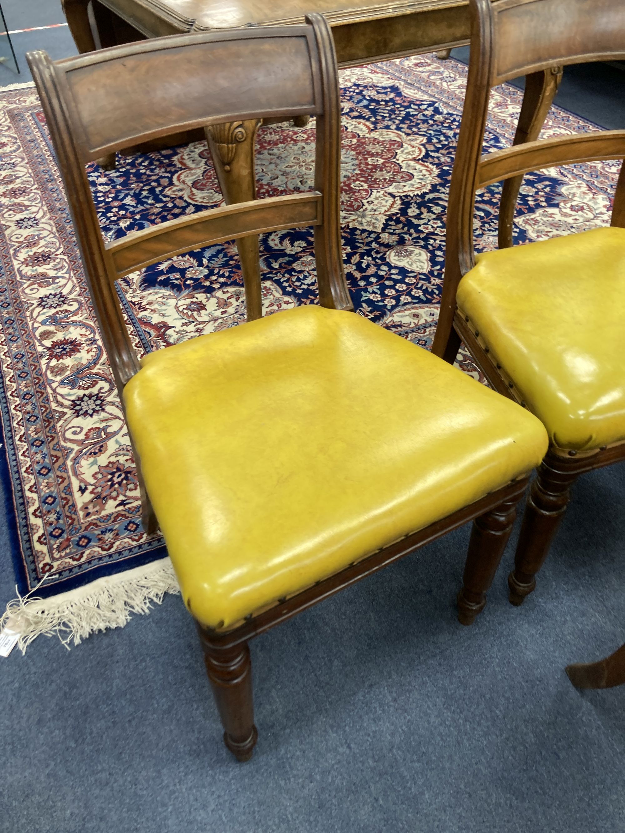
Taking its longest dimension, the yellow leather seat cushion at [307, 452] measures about 468 millimetres.
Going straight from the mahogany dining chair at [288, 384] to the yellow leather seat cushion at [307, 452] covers 129 millimetres.
